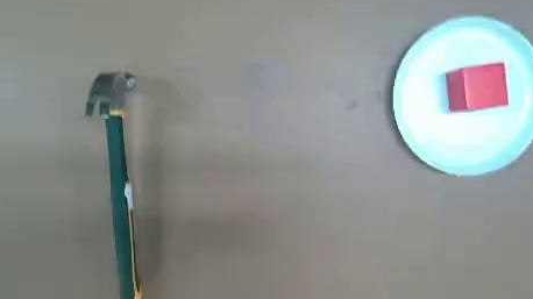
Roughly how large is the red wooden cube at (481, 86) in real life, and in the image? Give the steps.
Physical size ~ 6.1 cm
Edges: (448, 92), (505, 83)
Size in the image = sqrt((505 - 448)**2 + (92 - 83)**2) = 58 px
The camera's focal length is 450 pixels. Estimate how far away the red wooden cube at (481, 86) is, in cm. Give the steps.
Depth = focal length * physical size / size in the image = 450 * 6.1 / 58 = 47.3 cm
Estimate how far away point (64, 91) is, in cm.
54.2
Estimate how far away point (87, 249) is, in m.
0.563
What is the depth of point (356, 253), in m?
0.567
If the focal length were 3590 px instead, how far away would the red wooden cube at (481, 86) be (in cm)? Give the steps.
Depth = focal length * physical size / size in the image = 3590 * 6.1 / 58 = 377.6 cm
